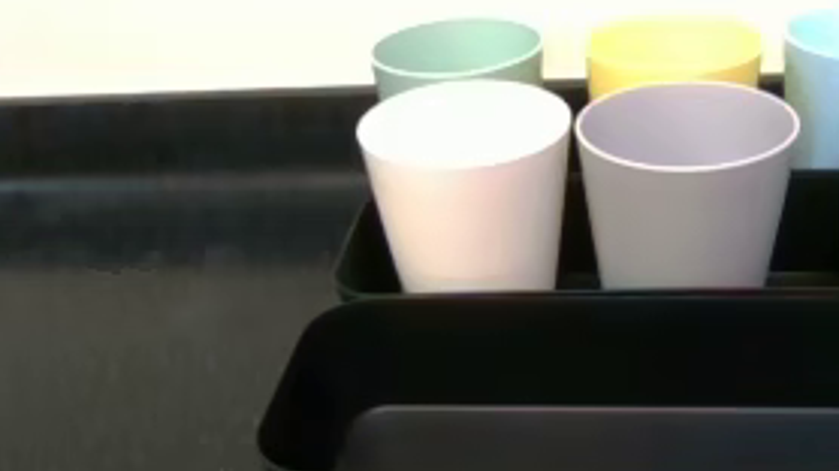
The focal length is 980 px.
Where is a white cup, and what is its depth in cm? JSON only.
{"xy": [487, 125], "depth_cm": 37.5}
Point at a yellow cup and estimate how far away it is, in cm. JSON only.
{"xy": [668, 43], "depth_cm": 44.7}
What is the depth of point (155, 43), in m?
0.510
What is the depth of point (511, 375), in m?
0.346
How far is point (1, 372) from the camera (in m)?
0.388
